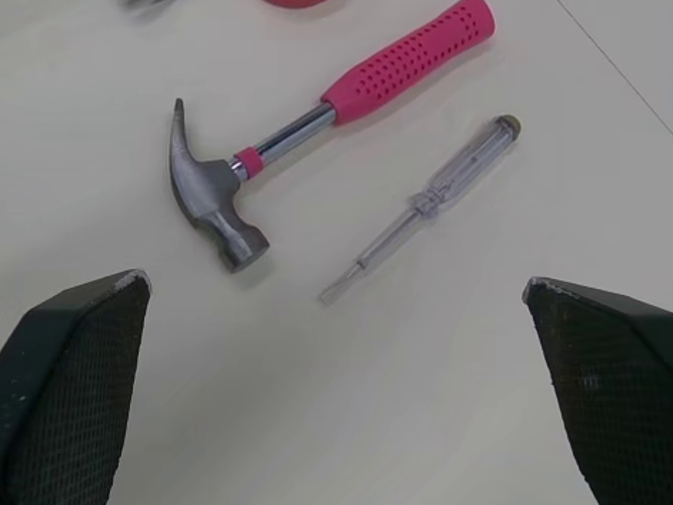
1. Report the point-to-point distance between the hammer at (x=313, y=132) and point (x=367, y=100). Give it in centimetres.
About 2.9 cm
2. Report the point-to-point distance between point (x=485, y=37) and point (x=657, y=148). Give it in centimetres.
About 10.7 cm
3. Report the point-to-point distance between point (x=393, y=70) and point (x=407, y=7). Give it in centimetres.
About 4.3 cm
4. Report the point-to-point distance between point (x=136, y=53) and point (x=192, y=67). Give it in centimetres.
About 2.4 cm
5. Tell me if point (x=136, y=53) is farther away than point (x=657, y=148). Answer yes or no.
No
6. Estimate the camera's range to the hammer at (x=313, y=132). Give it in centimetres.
About 24.2 cm
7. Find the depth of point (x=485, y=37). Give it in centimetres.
About 27.5 cm
